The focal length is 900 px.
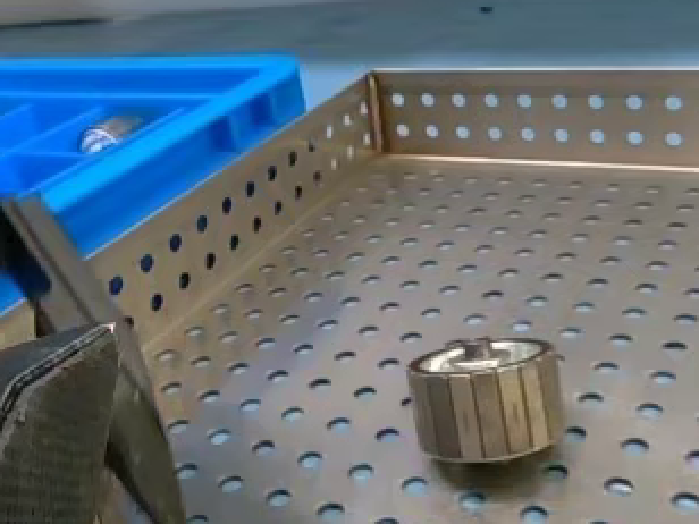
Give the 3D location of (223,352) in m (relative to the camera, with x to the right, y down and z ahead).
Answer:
(-0.041, 0.029, 0.284)

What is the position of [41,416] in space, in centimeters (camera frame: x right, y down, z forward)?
(-2.7, 1.4, 7.7)

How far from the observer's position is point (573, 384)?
24.4 centimetres

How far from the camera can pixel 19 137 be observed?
444 mm

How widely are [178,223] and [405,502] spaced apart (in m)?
0.133

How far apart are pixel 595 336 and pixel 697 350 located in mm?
28

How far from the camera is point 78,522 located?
0.084 meters

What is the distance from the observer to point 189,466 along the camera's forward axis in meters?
0.236

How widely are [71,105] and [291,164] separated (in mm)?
147

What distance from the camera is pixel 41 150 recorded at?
39.7 centimetres

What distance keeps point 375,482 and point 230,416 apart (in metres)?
0.053

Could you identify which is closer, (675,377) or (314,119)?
(675,377)

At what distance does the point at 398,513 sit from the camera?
0.210 meters

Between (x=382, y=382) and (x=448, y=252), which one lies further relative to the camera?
(x=448, y=252)

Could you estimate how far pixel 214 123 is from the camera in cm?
32.6

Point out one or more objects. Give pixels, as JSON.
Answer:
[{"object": "blue tray", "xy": [141, 112]}]

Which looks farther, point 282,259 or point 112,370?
point 282,259

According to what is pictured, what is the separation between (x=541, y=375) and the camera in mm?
206
